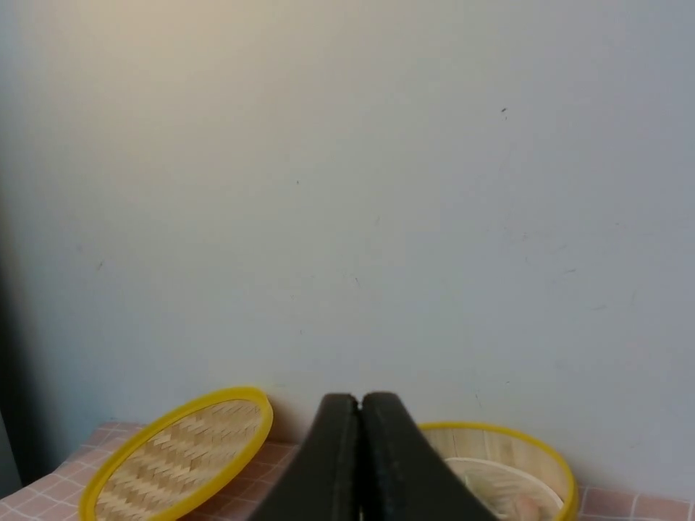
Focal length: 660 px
(1) Is point (98, 348) nearer to the camera than point (187, 69), or the other way round?
Solution: Point (187, 69)
(2) Range to the basket at (512, 437)?
Solution: Approximately 67.3 centimeters
(3) How much further from the lens than point (426, 61) is point (127, 50)?
Solution: Approximately 15.6 centimeters
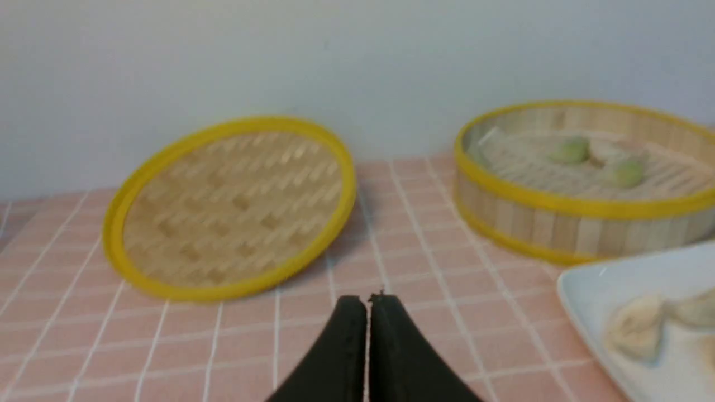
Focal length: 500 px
(4) Is the basket at (581, 209) nearer to the camera than point (314, 218), or the other way round?
Solution: The basket at (581, 209)
(5) Range to point (158, 21)?
Solution: Approximately 54.2 centimeters
(6) How much further from the lens than point (254, 384) is point (485, 181)?
Solution: Approximately 11.0 centimeters
